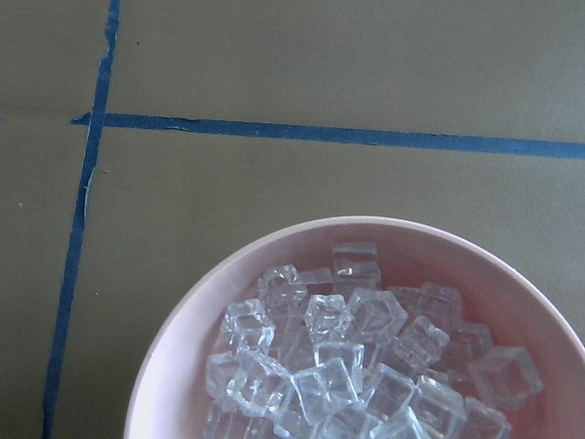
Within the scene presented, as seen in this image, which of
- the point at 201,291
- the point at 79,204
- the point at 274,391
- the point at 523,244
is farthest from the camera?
the point at 79,204

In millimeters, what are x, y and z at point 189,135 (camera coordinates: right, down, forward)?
(-71, -58, 318)

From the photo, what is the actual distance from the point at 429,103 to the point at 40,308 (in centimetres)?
29.5

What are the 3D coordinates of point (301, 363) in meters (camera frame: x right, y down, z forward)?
(0.004, 0.074, 0.239)

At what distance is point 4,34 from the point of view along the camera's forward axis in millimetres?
338

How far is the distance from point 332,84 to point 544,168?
0.482ft

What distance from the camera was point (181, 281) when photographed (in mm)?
306

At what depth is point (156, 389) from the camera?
21.2 centimetres

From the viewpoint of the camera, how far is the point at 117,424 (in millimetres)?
297

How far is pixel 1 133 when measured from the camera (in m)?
0.328

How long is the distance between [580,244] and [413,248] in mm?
138

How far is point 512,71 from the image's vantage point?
306 millimetres

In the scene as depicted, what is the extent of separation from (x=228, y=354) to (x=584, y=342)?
21.3 cm

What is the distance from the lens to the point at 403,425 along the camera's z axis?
0.229 metres

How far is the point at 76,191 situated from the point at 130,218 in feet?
0.146

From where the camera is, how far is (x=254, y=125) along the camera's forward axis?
31.5cm

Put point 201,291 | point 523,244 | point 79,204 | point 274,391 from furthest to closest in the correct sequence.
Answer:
point 79,204
point 523,244
point 274,391
point 201,291

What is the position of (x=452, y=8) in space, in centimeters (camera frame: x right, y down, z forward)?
(10.9, -14.3, 31.5)

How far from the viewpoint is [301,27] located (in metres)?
0.321

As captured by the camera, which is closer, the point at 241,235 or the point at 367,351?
the point at 367,351

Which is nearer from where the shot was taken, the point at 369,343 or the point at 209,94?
the point at 369,343

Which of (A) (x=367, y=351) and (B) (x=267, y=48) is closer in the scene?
(A) (x=367, y=351)

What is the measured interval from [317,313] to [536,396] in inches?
4.39
